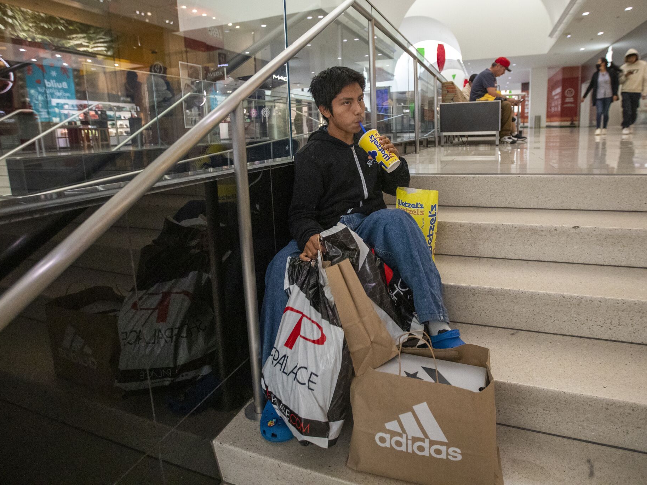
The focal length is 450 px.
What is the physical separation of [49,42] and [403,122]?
3.87 m

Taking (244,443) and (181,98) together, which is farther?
(181,98)

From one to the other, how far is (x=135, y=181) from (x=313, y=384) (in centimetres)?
69

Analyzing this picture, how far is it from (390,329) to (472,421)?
0.39m

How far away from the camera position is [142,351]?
45.3 inches

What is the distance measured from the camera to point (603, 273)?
5.80ft

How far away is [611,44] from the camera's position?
15187 millimetres

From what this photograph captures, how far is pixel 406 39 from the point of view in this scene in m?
4.42

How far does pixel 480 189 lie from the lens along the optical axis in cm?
235

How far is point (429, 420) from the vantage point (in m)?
1.11

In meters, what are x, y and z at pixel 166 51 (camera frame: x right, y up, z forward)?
(-0.77, 0.94, 2.20)

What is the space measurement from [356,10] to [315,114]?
652 millimetres

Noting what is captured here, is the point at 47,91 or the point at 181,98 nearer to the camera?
the point at 47,91

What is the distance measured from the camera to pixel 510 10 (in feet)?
51.1

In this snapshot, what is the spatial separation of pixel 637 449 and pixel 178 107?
1.91m

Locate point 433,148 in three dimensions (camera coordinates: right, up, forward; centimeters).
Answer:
(154, 132, 636)

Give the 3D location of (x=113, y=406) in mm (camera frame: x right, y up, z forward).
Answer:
(-494, -387, 1056)

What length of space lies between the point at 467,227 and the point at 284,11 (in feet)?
4.17

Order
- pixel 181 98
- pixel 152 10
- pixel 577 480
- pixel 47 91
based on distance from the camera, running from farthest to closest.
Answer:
pixel 152 10 > pixel 181 98 > pixel 47 91 > pixel 577 480

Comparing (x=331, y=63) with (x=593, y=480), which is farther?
(x=331, y=63)

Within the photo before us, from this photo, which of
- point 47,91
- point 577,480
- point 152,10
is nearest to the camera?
point 577,480

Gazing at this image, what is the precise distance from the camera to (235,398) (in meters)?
1.53

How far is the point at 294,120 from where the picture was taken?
210cm
